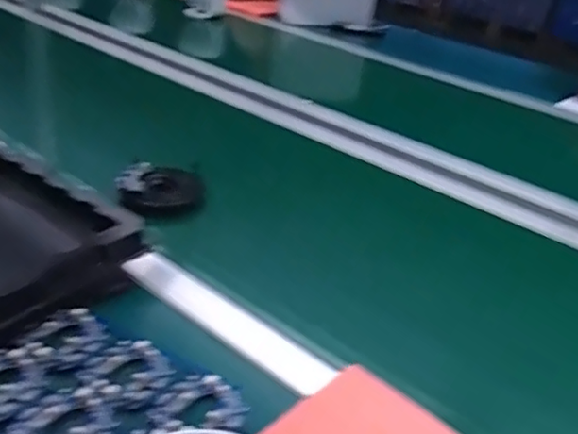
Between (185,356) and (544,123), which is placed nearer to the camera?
(185,356)

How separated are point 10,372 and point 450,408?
33.08 inches

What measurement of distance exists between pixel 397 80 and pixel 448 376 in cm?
88.5

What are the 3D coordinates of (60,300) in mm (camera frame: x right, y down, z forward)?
(-197, 72, 530)

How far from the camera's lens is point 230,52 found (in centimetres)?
166.9

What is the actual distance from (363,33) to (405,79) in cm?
17.2

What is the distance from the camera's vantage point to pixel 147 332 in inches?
23.42

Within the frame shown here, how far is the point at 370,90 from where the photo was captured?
175.6 cm

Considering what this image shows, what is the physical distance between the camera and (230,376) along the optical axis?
0.646 metres

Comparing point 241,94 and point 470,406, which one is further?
point 241,94

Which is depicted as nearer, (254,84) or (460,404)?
(460,404)

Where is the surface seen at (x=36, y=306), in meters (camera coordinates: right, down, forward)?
(-0.211, 0.075, 0.514)

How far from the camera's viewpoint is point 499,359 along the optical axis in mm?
1053

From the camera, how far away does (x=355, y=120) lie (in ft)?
6.307

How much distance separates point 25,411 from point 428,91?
1.448 meters

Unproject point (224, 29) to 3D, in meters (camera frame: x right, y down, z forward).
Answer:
(-0.168, -0.487, 1.596)

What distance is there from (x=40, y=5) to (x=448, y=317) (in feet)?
3.791

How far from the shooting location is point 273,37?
1.650m

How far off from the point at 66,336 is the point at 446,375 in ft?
2.547

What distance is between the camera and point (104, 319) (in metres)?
0.551

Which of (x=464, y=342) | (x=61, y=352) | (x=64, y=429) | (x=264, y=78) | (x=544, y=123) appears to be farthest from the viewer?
(x=264, y=78)

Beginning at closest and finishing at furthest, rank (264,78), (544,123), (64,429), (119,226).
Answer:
(64,429)
(119,226)
(544,123)
(264,78)

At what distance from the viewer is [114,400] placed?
0.461 m
